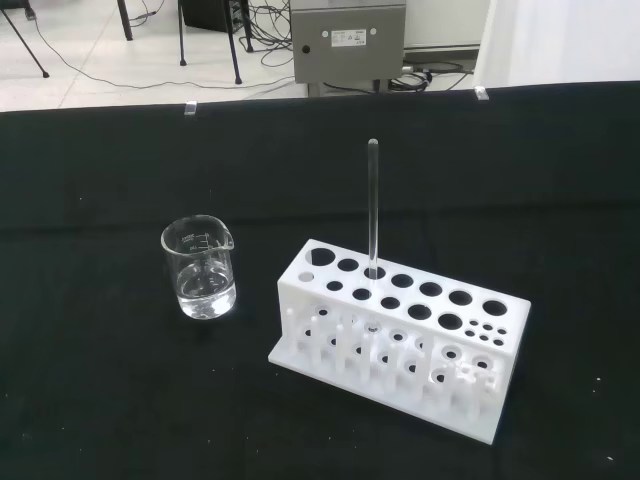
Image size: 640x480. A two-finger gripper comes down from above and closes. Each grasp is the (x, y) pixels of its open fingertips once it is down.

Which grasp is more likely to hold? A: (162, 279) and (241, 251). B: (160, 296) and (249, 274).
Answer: A

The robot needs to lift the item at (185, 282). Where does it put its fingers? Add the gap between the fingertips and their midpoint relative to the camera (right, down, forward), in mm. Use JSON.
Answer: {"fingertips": [[156, 264], [241, 246]], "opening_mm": 90, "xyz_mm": [-132, 15, 653]}

